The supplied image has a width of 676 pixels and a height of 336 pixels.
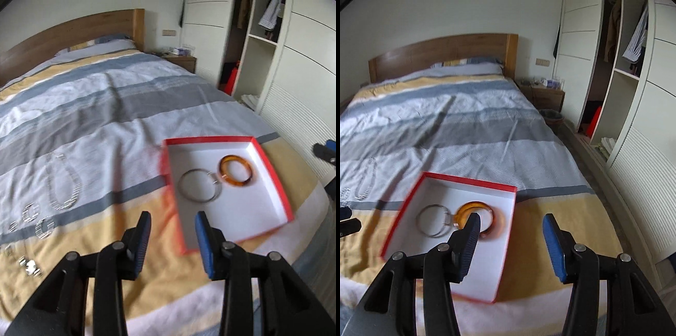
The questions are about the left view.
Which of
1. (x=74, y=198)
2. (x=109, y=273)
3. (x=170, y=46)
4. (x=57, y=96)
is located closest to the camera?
(x=109, y=273)

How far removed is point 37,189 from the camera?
10.01 inches

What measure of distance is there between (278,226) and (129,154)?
32.1 cm

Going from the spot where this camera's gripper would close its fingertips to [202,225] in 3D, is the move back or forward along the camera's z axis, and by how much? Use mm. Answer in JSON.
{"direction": "back", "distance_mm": 36}

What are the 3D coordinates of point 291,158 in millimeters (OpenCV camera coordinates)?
(326, -28, 329)

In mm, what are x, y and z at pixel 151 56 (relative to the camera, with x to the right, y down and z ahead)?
(-122, -773, 896)

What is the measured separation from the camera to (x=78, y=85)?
577mm

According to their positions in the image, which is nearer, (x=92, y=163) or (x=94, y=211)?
(x=94, y=211)

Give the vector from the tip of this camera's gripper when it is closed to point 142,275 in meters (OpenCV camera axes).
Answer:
(-0.042, 0.114, 0.059)

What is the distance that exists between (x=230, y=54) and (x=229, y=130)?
1270 millimetres

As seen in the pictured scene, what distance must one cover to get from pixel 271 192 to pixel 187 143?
0.200 metres

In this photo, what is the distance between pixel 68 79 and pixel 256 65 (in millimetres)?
1478

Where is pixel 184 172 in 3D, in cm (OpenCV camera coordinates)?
(3.1, 0.9, 29.8)

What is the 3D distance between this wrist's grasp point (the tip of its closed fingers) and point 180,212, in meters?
0.125

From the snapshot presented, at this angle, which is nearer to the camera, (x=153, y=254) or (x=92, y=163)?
(x=153, y=254)

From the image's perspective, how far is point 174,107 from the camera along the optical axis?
433mm

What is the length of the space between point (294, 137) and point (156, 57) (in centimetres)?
107.7

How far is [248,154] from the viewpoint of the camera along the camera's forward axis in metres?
0.336

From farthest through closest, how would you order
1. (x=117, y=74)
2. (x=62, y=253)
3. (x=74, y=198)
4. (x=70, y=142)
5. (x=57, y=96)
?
(x=117, y=74), (x=57, y=96), (x=70, y=142), (x=74, y=198), (x=62, y=253)

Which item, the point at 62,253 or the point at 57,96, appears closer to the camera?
the point at 62,253

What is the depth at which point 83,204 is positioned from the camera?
24.4 centimetres

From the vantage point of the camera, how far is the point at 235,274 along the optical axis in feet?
0.170

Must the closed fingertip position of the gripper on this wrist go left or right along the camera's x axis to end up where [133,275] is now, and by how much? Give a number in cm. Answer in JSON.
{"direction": "left", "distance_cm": 2.2}

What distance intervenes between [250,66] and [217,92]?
1004 mm

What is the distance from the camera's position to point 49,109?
46.0cm

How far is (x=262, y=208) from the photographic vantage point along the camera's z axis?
0.257 meters

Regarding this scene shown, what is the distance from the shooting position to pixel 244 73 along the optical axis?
112.0cm
